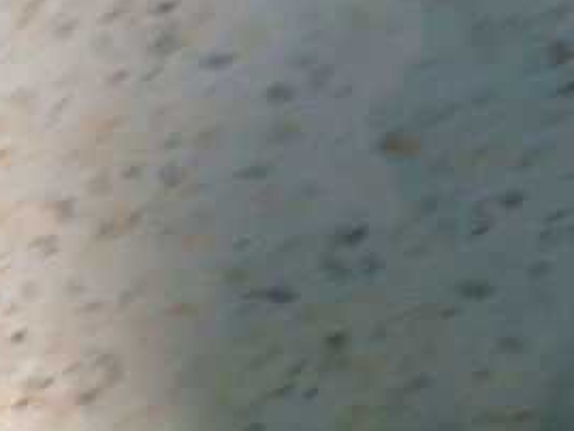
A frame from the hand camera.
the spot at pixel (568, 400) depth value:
8.7 centimetres
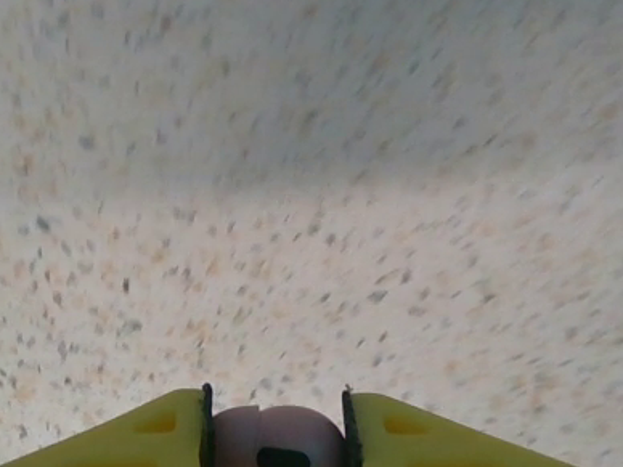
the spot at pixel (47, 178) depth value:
17.4 centimetres
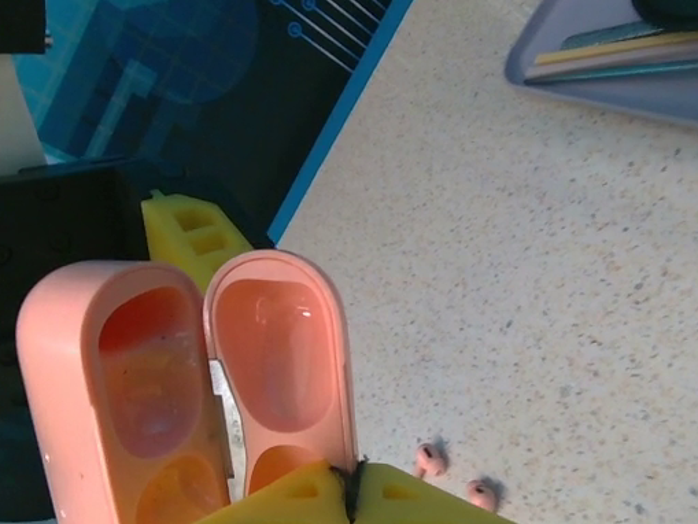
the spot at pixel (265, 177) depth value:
74.5 centimetres
